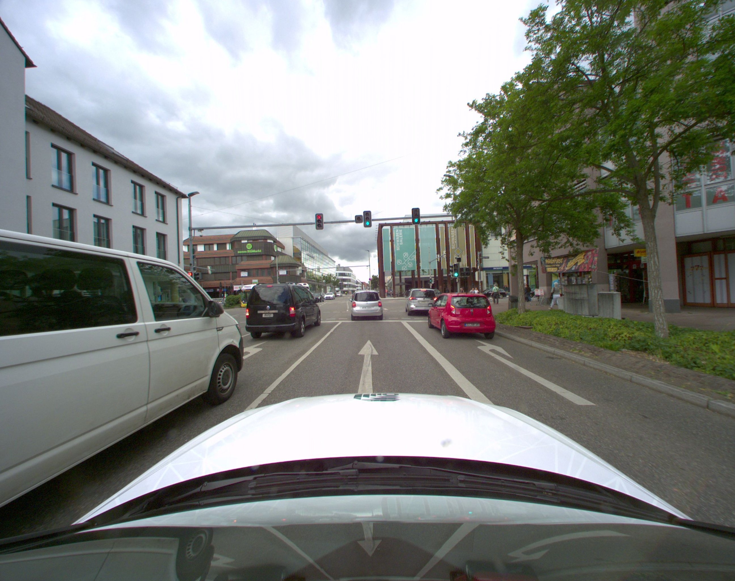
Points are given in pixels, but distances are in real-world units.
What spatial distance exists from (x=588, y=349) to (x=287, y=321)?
7928 millimetres

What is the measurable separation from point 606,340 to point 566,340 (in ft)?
2.69

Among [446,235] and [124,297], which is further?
[446,235]

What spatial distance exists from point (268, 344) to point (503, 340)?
701 cm

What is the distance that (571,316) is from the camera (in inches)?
326

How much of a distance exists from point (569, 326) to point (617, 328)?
1.13 metres

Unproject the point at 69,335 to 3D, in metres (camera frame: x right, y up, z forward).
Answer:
(-2.13, -0.32, 1.93)

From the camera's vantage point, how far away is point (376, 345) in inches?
304

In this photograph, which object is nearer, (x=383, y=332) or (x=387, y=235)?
(x=383, y=332)

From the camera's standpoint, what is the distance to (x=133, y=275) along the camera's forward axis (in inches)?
100

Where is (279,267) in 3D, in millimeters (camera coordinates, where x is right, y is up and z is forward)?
(-18795, 4268, 55273)

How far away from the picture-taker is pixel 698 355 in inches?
174

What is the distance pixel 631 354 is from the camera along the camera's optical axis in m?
5.51

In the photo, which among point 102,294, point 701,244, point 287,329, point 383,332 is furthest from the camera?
point 701,244

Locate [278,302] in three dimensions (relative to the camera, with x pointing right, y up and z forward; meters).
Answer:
(-3.70, -0.54, 10.86)

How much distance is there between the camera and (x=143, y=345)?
98.0 inches

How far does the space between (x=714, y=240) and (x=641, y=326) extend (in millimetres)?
11713

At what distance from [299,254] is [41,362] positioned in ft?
252

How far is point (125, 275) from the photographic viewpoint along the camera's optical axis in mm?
2576

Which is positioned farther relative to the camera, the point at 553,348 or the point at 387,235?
the point at 387,235

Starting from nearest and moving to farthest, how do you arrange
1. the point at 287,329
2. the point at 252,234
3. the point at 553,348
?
the point at 553,348 → the point at 287,329 → the point at 252,234

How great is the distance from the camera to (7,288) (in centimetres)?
282

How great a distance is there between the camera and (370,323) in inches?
511
